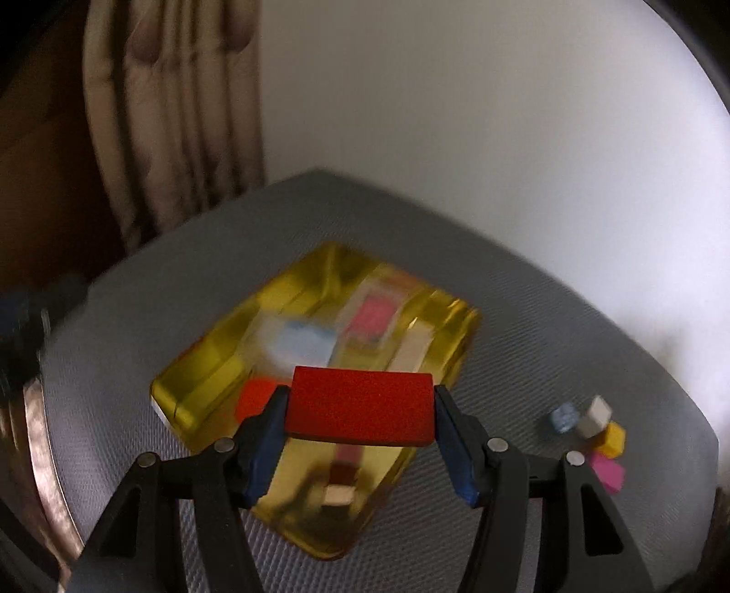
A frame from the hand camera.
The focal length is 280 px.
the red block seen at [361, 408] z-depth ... 10.8 centimetres
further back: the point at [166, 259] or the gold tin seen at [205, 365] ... the point at [166, 259]
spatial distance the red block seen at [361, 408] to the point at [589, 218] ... 47.1 centimetres
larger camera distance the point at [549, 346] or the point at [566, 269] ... the point at [566, 269]
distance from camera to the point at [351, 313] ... 29.4 centimetres
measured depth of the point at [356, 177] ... 58.8 centimetres
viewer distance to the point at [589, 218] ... 32.7 centimetres
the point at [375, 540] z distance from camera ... 17.5 centimetres
